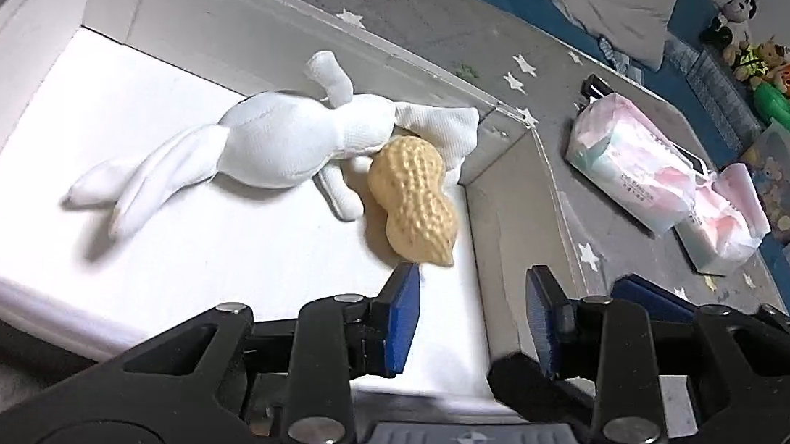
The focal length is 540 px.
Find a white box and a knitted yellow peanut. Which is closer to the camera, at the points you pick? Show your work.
White box: pixel (130, 40), depth ≈ 24.9 cm
Knitted yellow peanut: pixel (404, 178), depth ≈ 27.7 cm
Comparison: 24.9 < 27.7
Answer: white box
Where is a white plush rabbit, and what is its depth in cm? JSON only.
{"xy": [275, 138], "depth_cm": 23.0}
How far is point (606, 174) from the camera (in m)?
0.462
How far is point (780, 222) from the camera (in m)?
1.741
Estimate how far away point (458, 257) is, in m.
0.319
